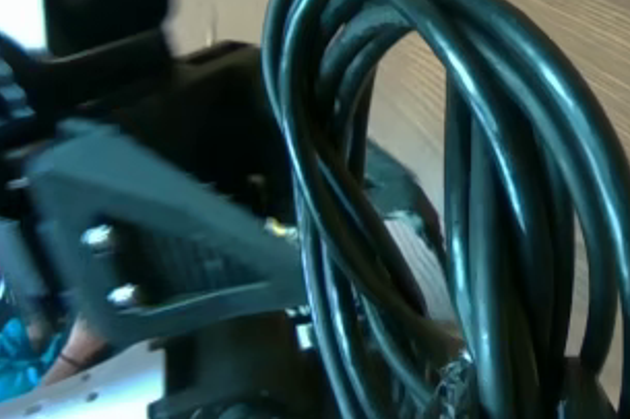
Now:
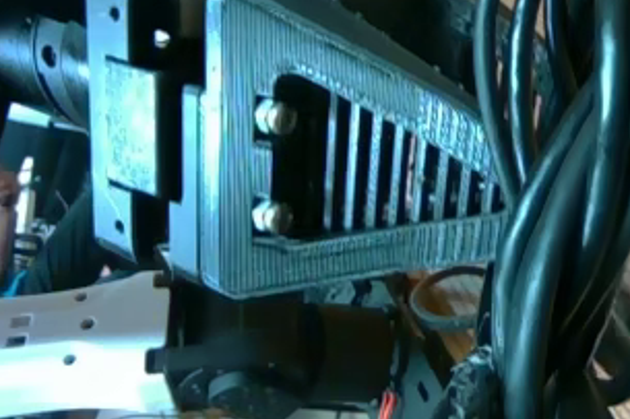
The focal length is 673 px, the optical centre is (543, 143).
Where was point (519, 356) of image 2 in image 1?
moved
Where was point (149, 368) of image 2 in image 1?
out of view
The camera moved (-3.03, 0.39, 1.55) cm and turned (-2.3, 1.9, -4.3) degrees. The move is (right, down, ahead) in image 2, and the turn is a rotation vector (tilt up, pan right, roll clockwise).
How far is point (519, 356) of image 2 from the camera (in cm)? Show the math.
Match in image 1: it moved, so can't triangulate
Depth by eye ≈ 8.0 cm
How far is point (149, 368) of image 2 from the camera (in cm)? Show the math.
Match in image 1: out of view, so can't triangulate
Depth by eye ≈ 34.4 cm
